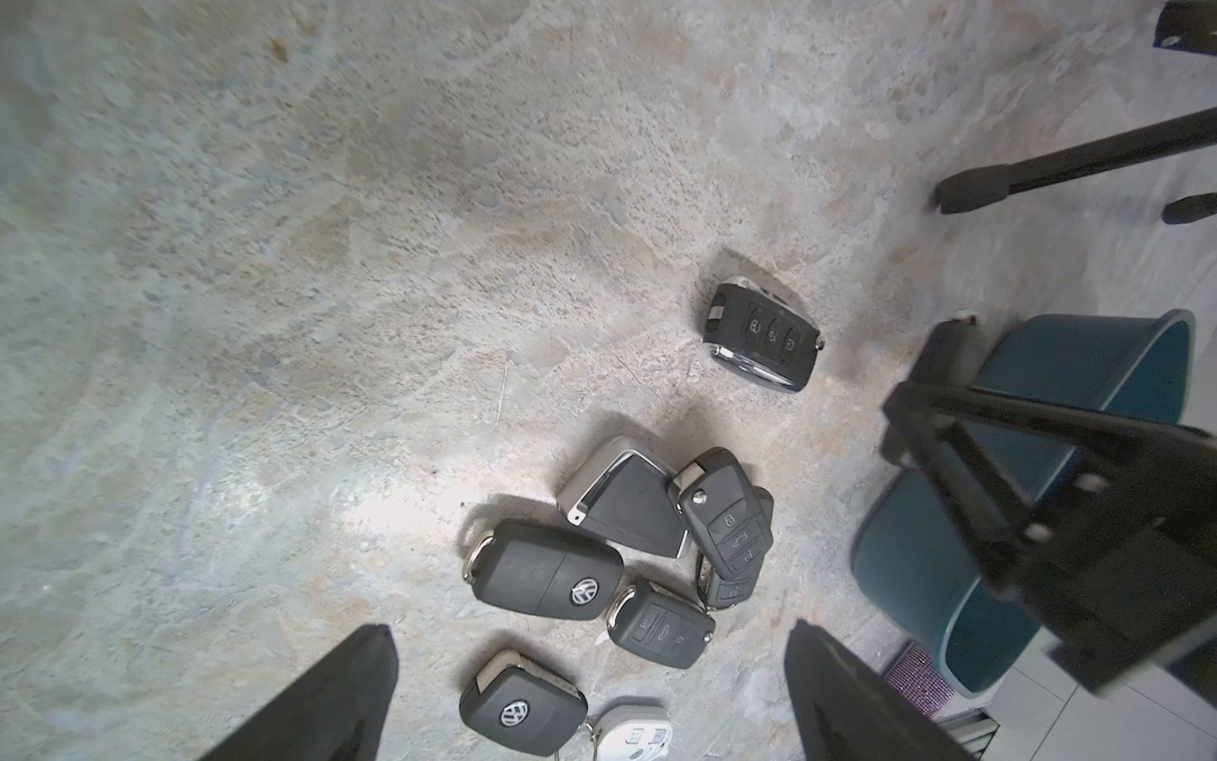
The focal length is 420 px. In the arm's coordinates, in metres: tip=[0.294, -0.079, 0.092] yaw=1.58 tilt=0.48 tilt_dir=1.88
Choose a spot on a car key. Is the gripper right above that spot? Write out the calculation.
Car key: at (539, 569)
Going straight down, the gripper lands at: (499, 473)
Offset right in the picture ≈ 0.010 m
Offset up in the picture ≈ -0.034 m
Picture right, in the arm's axes = (cos(yaw), sin(yaw)) = (cos(1.58), sin(1.58)) = (-0.009, 1.000)
Picture up, in the arm's axes = (-sin(yaw), cos(yaw)) = (-1.000, -0.009)
Move = offset right · picture right + offset up · picture up = 0.010 · (-0.009, 1.000) + (-0.034) · (-1.000, -0.009) = (0.034, 0.010) m
New position = tip + move = (0.294, -0.079) + (0.034, 0.010) = (0.328, -0.069) m
Distance to move = √(0.034² + 0.010²) = 0.035 m
Lined up (within 0.02 m)? 0.035 ≥ 0.02, so no
